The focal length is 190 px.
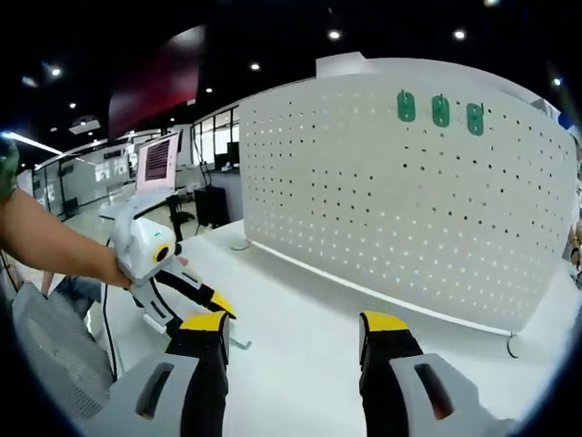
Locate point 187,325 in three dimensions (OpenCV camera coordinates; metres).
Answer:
(-0.053, 0.050, 0.076)

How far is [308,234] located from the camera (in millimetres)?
378

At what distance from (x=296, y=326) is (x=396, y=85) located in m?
0.384

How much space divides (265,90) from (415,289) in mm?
4652

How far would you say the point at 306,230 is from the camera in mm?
378

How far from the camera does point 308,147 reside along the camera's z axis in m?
0.317

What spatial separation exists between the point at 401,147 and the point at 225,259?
42.4 cm

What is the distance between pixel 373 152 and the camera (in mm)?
250

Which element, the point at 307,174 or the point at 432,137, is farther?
the point at 307,174

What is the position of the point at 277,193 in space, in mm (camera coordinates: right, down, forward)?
(-34, -67, 399)

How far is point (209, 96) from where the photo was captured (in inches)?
151.98

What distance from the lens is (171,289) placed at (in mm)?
319

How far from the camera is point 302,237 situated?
0.390 m

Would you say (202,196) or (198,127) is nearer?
(202,196)

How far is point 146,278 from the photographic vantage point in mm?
174

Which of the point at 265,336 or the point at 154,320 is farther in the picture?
the point at 265,336

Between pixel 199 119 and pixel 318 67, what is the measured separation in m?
4.649

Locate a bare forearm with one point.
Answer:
(50,242)

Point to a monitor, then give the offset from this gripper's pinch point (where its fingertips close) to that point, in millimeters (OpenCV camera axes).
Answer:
(156, 164), offset (-588, -312, 502)
